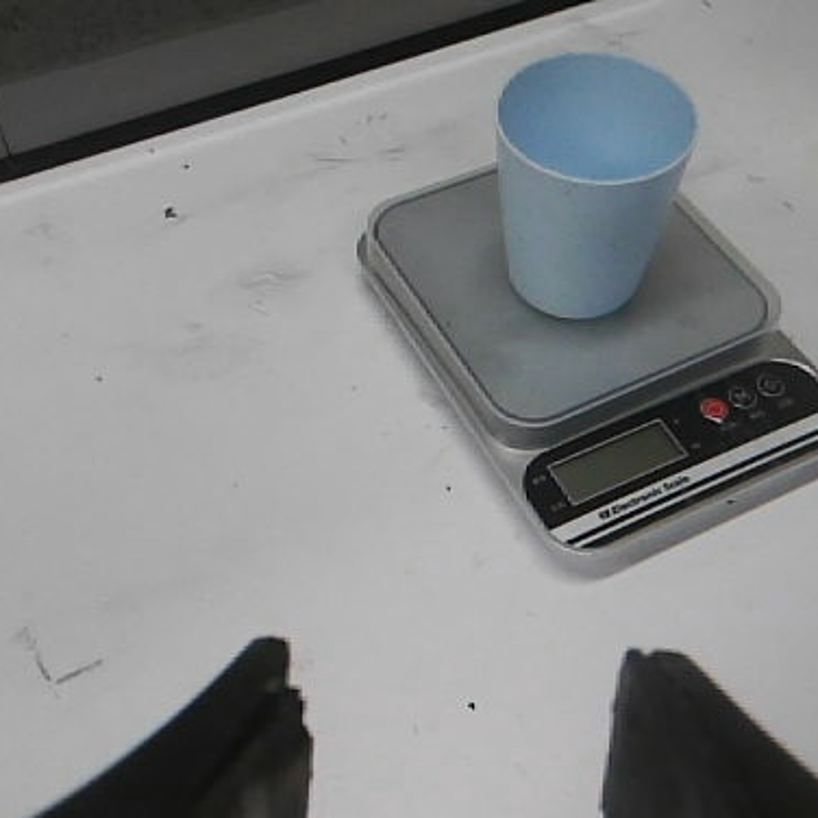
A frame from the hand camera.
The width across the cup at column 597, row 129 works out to 2.6 inches.
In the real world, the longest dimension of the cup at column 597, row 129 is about 4.0 inches.
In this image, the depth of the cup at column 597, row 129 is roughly 17.0 inches.
